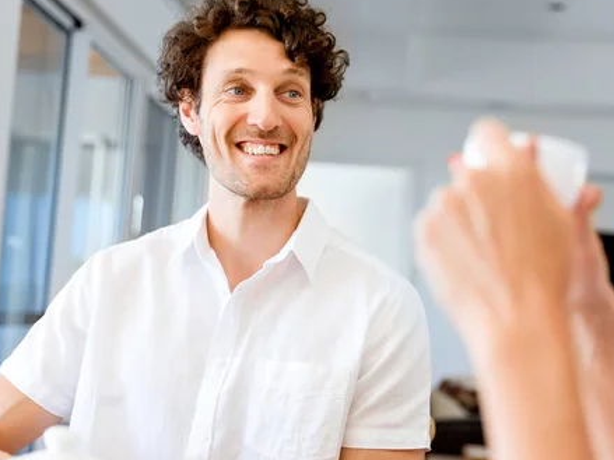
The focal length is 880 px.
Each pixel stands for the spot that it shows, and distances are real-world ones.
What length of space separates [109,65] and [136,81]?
0.36m

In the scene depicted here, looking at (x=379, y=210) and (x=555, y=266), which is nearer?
(x=555, y=266)

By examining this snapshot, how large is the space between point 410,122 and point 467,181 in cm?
613

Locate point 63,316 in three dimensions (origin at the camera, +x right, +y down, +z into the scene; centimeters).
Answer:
(-37, 13, 135)

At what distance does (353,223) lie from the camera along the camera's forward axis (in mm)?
6988

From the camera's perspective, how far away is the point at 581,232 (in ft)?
2.42

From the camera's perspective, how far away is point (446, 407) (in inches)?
159

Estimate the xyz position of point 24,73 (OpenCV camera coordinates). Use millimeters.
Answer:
(-988, -548, 3125)

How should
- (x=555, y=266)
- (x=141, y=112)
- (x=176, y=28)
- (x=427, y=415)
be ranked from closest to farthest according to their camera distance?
(x=555, y=266) → (x=427, y=415) → (x=176, y=28) → (x=141, y=112)

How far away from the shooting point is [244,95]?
1454 mm

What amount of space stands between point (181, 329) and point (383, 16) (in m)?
3.93

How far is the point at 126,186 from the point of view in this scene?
14.6 ft

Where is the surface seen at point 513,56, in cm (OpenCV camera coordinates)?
(136, -114, 574)

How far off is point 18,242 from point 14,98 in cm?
54

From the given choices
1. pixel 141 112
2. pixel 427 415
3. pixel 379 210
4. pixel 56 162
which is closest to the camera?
pixel 427 415

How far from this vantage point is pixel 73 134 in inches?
140

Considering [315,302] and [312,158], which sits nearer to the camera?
[315,302]

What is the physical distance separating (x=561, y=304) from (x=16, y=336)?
2.97 m

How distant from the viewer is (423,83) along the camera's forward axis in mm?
5977

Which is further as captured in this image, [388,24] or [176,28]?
[388,24]

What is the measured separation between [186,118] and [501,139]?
1.07 meters

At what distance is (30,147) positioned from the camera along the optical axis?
3.24 metres

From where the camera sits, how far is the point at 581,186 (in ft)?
2.13
